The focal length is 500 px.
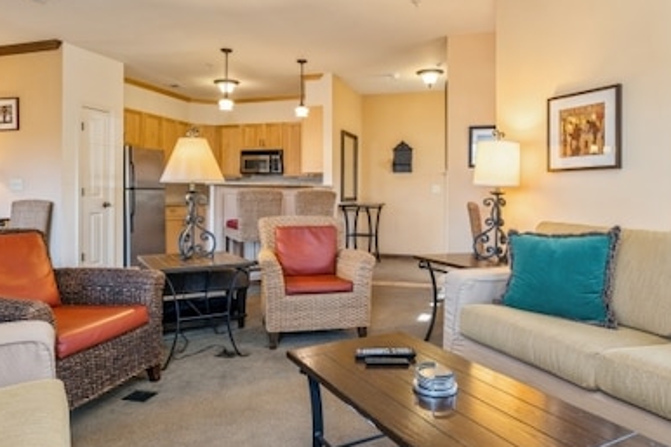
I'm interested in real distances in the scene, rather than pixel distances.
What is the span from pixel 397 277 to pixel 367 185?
225 cm

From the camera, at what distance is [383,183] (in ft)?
26.2

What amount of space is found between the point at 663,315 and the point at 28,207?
5.62 metres

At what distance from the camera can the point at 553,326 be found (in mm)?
2282

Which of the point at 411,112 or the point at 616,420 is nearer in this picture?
the point at 616,420

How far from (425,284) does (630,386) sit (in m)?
4.00

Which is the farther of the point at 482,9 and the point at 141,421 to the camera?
the point at 482,9

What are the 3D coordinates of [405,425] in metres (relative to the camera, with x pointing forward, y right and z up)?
(1.37, 0.19, -0.54)

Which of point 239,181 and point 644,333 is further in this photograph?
point 239,181

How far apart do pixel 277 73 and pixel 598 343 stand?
216 inches

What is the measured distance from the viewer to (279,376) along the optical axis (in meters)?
3.01

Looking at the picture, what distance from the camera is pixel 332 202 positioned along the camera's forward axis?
5.09m

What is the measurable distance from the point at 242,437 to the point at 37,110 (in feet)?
15.5

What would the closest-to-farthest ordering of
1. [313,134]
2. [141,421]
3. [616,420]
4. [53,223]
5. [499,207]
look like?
1. [616,420]
2. [141,421]
3. [499,207]
4. [53,223]
5. [313,134]

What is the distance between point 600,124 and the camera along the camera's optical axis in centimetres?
294

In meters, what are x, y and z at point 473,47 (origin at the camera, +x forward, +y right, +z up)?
(4.81, 1.37, 1.74)

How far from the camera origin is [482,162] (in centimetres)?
330

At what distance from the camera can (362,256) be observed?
12.1 feet

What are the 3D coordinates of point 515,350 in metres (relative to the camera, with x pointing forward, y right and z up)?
(2.34, 0.84, -0.59)

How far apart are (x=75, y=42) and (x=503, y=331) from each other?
17.2 feet

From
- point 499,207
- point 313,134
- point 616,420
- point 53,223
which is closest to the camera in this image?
point 616,420

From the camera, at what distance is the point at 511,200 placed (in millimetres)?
3710

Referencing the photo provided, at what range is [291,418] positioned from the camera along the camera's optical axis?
247cm
